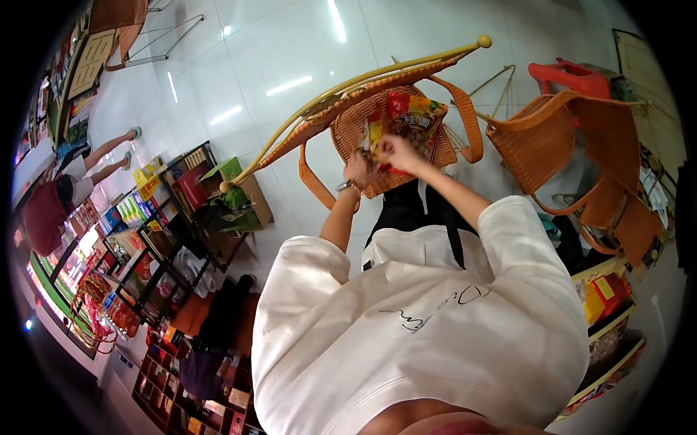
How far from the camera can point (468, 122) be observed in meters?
0.502

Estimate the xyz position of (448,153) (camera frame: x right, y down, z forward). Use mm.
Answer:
(359, -248, 768)

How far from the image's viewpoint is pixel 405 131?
2.247 feet

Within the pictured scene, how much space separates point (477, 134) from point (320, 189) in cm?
49.7

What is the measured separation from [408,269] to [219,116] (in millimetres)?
1539

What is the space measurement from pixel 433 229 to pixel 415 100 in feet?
1.409

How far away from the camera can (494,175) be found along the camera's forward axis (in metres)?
1.206

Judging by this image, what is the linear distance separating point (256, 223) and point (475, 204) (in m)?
1.343

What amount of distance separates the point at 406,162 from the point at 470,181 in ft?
3.257

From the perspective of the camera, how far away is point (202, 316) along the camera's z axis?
200.8cm

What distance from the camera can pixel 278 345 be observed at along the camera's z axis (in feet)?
0.738

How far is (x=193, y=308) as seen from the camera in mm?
2037

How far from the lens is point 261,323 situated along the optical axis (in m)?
0.249

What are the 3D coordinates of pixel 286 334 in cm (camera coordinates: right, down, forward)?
(-8.2, 14.1, 23.4)

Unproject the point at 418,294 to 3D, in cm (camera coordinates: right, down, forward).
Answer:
(9.5, 11.1, 30.2)

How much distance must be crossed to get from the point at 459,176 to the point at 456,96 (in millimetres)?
854

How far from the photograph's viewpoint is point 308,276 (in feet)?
1.051

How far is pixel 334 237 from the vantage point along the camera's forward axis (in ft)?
1.376

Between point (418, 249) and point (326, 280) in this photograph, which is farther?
point (418, 249)
